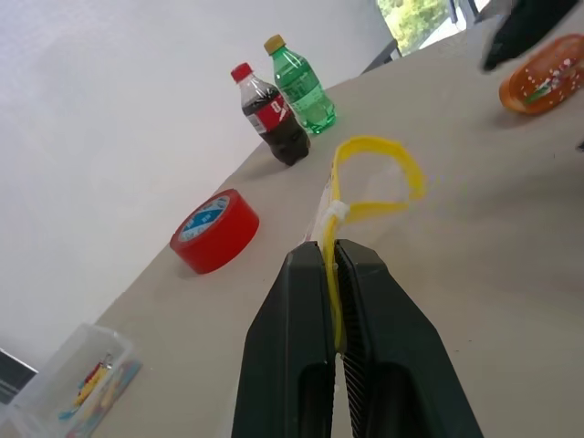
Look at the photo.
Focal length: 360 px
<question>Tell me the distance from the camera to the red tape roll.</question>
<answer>roughly 0.427 m</answer>
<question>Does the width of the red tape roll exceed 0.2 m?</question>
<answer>no</answer>
